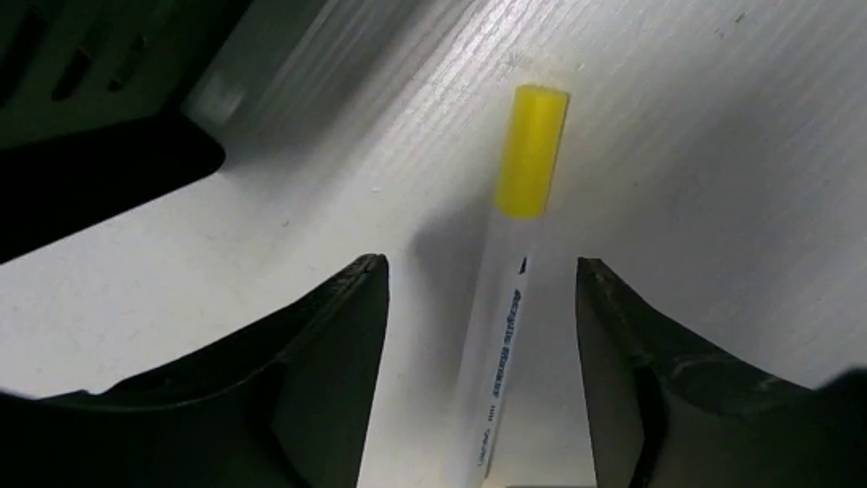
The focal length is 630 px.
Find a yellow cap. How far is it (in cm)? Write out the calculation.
Position in the image: (532, 153)
Edges: (516, 215), (544, 87)
Size in pixels = √((544 - 516)² + (215 - 87)²) = 131 px
Real size ≈ 3.3 cm
Depth = focal length × real size / size in pixels = 630 × 3.3 / 131 = 15.9 cm
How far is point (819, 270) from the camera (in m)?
0.15
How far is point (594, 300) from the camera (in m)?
0.12
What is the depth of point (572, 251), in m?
0.16
